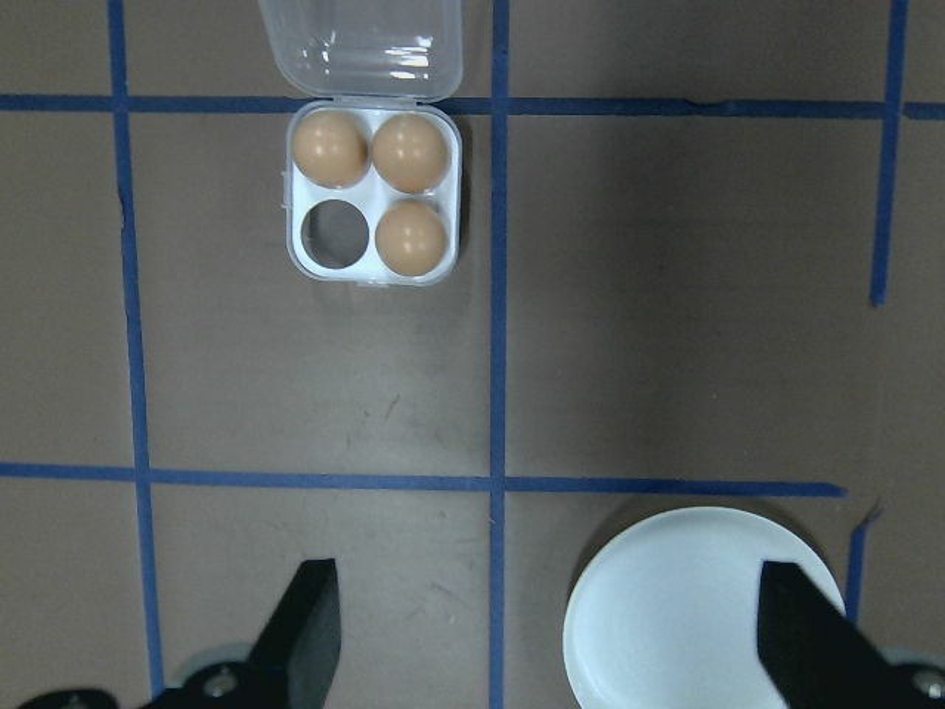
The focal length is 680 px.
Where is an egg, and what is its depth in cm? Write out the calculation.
Position in the image: (408, 148)
Endpoints: (392, 117), (428, 189)
Size in the image = √((428 − 392)² + (189 − 117)²) = 80 px
Physical size ≈ 4.4 cm
Depth = focal length × physical size / size in the image = 680 × 4.4 / 80 = 37.4 cm
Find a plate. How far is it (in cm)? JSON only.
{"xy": [660, 619], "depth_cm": 44.6}
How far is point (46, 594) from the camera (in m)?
0.464
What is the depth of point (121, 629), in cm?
46.6
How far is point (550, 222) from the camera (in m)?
0.422
